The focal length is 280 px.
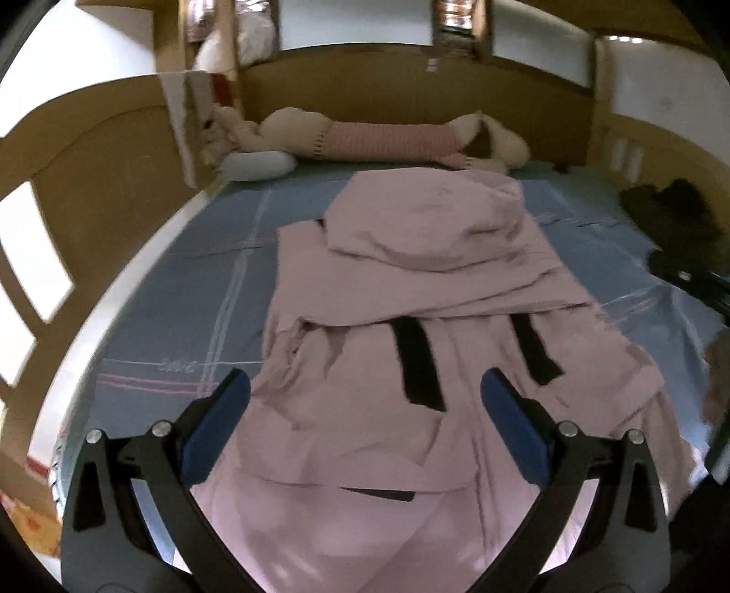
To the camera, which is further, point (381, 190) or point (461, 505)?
point (381, 190)

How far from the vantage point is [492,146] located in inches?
33.23

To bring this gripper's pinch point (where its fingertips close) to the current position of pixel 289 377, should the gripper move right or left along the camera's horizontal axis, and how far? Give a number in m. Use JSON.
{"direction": "left", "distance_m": 0.073}

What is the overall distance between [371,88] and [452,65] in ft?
1.30

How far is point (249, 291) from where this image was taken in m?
0.42

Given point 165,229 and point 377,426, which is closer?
point 377,426

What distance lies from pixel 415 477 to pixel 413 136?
3.266ft

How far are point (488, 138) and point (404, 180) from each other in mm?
760

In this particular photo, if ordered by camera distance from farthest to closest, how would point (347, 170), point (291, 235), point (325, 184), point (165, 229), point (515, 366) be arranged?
1. point (347, 170)
2. point (325, 184)
3. point (165, 229)
4. point (291, 235)
5. point (515, 366)

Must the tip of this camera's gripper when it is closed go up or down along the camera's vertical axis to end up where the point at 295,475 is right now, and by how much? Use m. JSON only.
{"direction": "down", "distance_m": 0.098}

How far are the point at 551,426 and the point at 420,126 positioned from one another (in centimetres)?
107.2

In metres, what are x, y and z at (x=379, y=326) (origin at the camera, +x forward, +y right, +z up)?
(0.322, 0.016, -0.041)

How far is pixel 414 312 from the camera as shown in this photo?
1.073 feet

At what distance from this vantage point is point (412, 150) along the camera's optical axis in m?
0.89

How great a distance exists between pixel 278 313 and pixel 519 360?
0.928ft

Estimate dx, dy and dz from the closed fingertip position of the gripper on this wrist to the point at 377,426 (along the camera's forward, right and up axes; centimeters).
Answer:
(7.6, 1.0, -7.4)

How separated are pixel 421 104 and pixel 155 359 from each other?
4.283ft

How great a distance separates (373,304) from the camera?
32.3 centimetres

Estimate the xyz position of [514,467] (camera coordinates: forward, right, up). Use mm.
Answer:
(186, 132, -156)

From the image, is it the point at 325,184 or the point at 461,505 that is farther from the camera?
the point at 325,184

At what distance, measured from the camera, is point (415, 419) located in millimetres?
219

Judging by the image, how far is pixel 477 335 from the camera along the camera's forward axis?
0.32 meters

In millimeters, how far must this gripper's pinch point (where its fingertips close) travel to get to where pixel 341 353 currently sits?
161

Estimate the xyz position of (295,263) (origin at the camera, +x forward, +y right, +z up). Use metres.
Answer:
(0.376, -0.095, 0.037)

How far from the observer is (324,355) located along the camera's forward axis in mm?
281

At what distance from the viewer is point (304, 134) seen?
84.7 centimetres

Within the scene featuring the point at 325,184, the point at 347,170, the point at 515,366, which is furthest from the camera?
the point at 347,170
